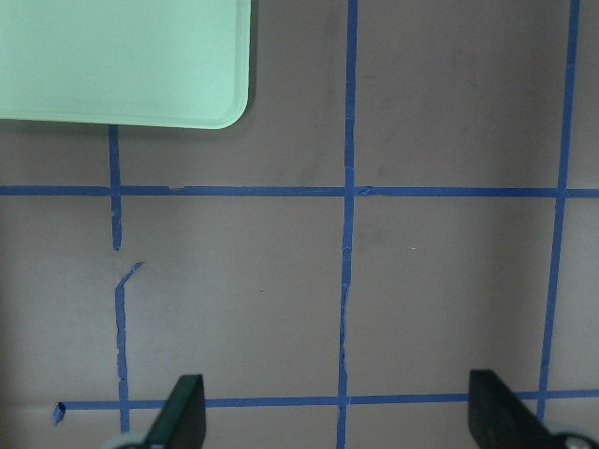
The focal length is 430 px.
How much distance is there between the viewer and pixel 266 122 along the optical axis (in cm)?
44.7

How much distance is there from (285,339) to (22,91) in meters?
0.368

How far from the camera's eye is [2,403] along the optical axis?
469mm

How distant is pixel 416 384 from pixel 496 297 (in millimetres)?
134

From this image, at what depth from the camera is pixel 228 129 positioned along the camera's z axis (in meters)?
0.446

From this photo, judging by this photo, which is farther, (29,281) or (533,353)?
(533,353)

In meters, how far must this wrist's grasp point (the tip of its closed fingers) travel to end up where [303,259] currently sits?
0.309

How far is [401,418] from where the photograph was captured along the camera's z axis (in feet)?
1.641

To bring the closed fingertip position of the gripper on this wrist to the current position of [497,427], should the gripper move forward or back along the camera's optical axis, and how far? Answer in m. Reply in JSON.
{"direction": "back", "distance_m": 0.037}

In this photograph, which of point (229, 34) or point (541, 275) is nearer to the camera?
point (229, 34)

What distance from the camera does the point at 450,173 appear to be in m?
0.466

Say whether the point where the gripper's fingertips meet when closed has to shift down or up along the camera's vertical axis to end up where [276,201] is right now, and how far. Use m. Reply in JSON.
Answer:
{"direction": "up", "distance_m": 0.084}

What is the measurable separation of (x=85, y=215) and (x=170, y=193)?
0.091m

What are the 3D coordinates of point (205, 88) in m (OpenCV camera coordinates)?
(-0.096, -0.139, 0.437)

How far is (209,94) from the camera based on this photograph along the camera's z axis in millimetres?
438

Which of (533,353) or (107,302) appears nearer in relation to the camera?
(107,302)

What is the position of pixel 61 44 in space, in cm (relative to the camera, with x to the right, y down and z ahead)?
(-23.4, -17.8, 42.2)

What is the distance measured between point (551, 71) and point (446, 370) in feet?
1.135

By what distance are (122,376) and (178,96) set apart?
0.305m

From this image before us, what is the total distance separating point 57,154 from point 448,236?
1.371 ft

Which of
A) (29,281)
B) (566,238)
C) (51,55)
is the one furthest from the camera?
(566,238)

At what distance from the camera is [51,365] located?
467 millimetres

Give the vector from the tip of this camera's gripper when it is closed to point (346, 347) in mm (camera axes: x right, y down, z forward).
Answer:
(39, 77, 324)

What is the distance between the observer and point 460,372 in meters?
0.497

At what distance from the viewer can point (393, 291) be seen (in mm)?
479

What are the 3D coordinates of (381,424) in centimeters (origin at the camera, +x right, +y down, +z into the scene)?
(9.3, 22.8, 50.0)

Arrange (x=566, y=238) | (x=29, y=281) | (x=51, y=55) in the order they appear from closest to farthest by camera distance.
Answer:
(x=51, y=55), (x=29, y=281), (x=566, y=238)
